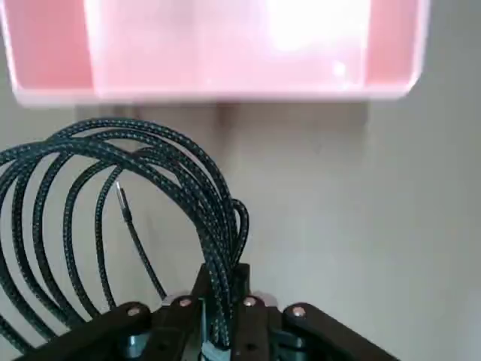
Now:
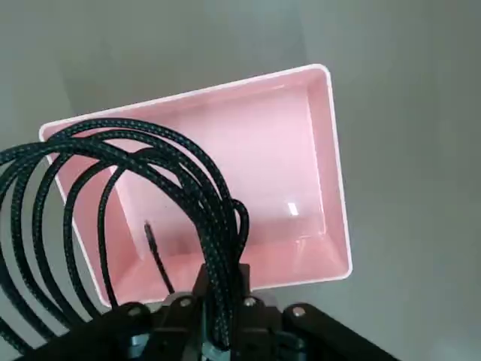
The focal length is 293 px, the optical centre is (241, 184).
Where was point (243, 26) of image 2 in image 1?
out of view
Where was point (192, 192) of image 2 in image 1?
moved
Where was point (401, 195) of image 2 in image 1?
[465, 63]
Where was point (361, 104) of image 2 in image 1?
out of view
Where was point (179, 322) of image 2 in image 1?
on the gripper
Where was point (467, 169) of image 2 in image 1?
out of view
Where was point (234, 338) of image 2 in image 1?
on the gripper
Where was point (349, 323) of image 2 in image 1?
[359, 249]
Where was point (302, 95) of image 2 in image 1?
out of view
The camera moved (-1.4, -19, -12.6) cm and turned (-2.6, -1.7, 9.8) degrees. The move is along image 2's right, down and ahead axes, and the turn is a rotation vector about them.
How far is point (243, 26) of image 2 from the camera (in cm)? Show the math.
In image 1: out of view, so can't triangulate
Depth: about 36.6 cm
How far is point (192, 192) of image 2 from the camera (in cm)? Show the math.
In image 1: it moved, so can't triangulate
Depth: about 13.9 cm
